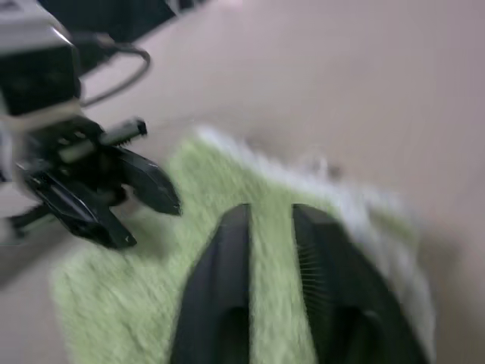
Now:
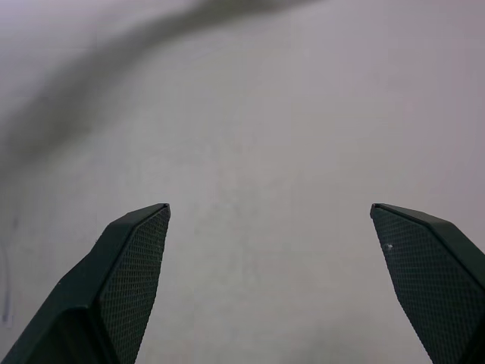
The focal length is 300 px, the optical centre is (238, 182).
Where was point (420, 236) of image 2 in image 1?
on the gripper
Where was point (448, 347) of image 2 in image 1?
on the gripper
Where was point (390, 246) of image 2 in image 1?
on the gripper
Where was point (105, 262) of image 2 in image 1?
on the gripper
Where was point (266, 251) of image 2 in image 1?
hidden
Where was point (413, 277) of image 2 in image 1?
on the gripper
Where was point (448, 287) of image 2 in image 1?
on the gripper
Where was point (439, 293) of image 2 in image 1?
on the gripper
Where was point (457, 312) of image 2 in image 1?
on the gripper
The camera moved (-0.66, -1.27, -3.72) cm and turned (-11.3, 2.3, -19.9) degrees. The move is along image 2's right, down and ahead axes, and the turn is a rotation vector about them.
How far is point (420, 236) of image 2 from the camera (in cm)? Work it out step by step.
Match in image 1: it moves with the camera, so can't triangulate
Estimated depth ≈ 7.5 cm
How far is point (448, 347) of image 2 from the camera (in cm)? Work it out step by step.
Match in image 1: it moves with the camera, so can't triangulate
Estimated depth ≈ 6.5 cm
